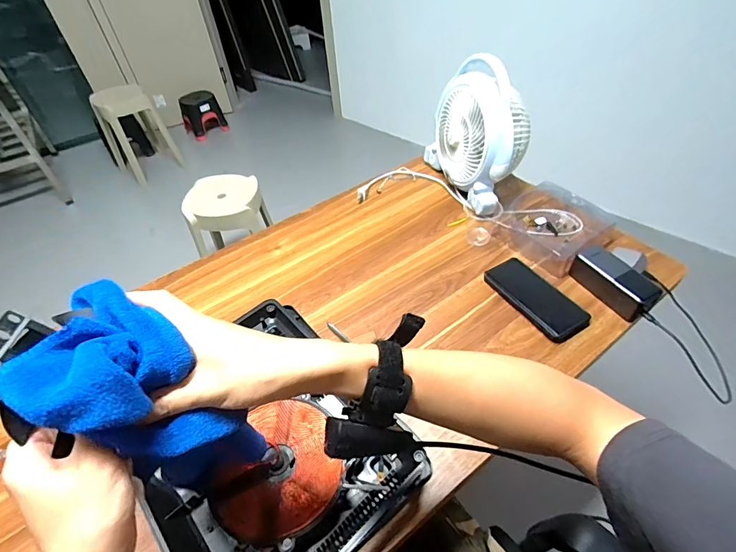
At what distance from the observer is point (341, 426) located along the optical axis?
0.32 meters

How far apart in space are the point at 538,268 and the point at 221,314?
1.840ft

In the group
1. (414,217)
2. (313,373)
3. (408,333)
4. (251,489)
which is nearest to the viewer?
(313,373)

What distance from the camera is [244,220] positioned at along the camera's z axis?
1434 mm

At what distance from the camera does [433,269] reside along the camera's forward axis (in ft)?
2.44

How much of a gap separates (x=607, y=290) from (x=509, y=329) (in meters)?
0.18

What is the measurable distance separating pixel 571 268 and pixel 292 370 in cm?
58.9

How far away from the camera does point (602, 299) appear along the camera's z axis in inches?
26.04

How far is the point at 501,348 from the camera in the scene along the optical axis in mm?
612

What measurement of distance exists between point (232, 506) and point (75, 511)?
0.738 feet

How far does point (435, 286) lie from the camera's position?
710 millimetres

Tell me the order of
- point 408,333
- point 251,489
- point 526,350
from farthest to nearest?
1. point 526,350
2. point 251,489
3. point 408,333

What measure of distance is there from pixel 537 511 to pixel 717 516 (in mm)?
495

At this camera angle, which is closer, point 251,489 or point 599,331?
point 251,489

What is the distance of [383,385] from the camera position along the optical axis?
30.6 cm

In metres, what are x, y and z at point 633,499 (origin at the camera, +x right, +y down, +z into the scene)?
(0.183, 0.154, 0.275)

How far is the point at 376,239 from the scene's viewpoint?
2.645 feet

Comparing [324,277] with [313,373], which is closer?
[313,373]

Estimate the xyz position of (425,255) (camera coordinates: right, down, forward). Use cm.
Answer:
(11.2, -4.0, 77.2)

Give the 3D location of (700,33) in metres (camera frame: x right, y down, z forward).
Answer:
(0.547, -0.397, 0.653)

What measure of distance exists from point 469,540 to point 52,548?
0.53m

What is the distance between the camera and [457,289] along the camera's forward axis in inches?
27.64

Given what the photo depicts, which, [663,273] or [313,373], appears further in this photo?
[663,273]
